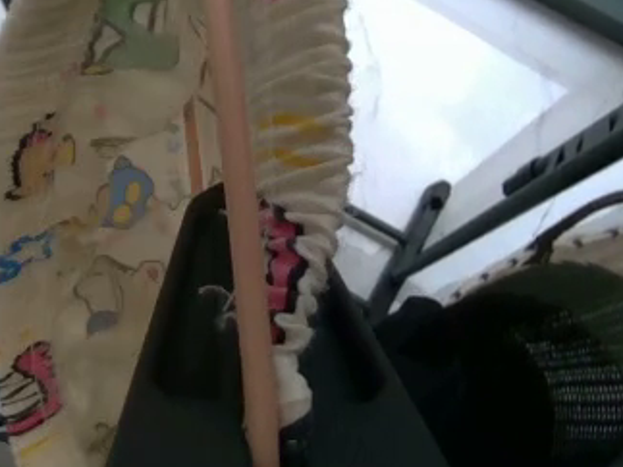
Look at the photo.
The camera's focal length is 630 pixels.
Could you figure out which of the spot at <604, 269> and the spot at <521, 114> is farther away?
The spot at <521, 114>.
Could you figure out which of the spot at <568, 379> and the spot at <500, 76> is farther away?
The spot at <500, 76>.
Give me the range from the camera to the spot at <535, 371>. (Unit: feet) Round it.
About 4 feet.
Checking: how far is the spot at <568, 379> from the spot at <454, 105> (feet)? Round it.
About 2 feet.
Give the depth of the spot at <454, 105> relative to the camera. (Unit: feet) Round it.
About 4 feet.
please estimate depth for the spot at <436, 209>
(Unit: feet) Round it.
About 4 feet.
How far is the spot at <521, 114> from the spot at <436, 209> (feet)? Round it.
About 1 foot.
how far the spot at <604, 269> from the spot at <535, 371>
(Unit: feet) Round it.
About 1 foot.
